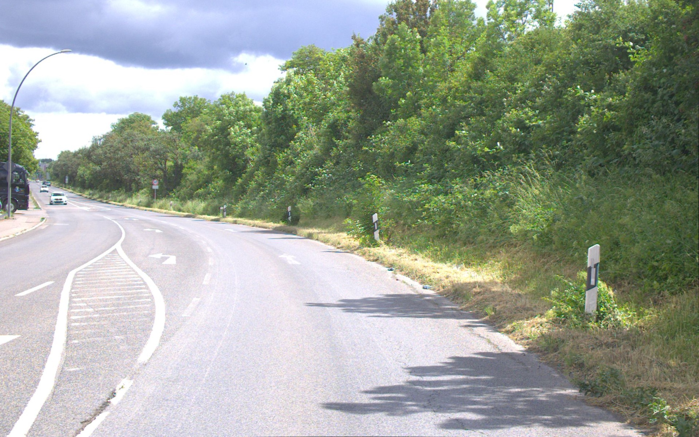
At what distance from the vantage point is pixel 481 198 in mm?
26639

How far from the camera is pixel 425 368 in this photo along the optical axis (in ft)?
37.6

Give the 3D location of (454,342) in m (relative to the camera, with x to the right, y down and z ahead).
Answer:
(1.14, 1.37, 13.35)

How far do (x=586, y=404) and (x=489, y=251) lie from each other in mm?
15935

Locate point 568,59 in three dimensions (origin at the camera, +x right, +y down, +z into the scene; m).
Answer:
(5.24, -3.64, 29.60)

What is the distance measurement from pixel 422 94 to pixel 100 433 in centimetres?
3812

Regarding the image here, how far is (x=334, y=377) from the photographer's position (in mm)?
10715

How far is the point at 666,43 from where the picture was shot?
66.7 ft

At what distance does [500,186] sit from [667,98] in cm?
940

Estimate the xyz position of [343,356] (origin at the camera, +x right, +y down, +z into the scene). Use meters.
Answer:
(-0.04, 1.37, 12.14)

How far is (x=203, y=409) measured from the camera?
8.98m

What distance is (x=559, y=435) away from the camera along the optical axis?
27.0 ft

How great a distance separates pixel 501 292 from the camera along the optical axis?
1811 cm

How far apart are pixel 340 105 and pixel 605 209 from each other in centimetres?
5352

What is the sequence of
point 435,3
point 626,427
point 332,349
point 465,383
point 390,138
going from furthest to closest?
point 435,3 → point 390,138 → point 332,349 → point 465,383 → point 626,427

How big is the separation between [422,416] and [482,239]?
18104 mm

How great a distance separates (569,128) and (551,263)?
5989 mm

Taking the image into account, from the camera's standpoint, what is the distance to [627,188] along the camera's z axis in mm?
20237

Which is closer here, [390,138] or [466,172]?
[466,172]

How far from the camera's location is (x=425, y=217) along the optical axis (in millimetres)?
35340

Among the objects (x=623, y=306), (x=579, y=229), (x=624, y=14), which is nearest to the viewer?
(x=623, y=306)

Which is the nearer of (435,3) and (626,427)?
(626,427)

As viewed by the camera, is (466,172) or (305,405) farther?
(466,172)
